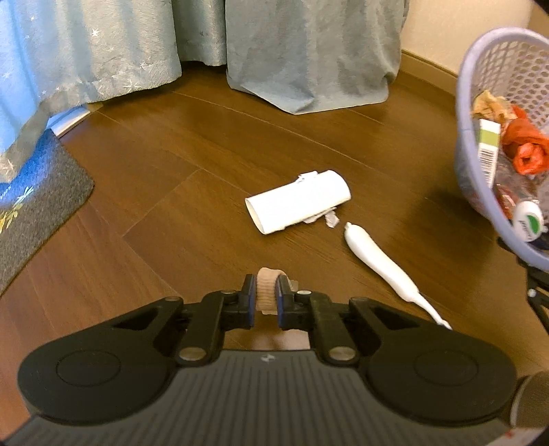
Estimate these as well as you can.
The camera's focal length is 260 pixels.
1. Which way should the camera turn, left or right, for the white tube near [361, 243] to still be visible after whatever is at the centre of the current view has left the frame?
Right
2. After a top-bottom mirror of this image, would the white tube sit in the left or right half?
Right
